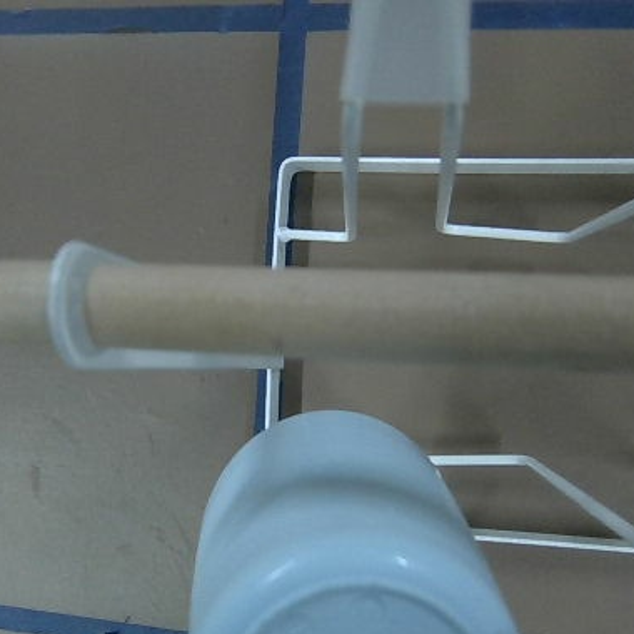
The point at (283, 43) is 0.000 m above the table.
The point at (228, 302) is 0.174 m above the table.
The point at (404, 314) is 0.175 m above the table.
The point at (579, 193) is 0.000 m above the table.
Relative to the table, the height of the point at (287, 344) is 0.173 m.
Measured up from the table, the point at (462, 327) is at 0.174 m.
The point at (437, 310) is 0.175 m above the table.
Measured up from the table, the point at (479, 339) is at 0.174 m.
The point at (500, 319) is 0.174 m above the table.
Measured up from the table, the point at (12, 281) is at 0.175 m.
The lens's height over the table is 0.284 m.
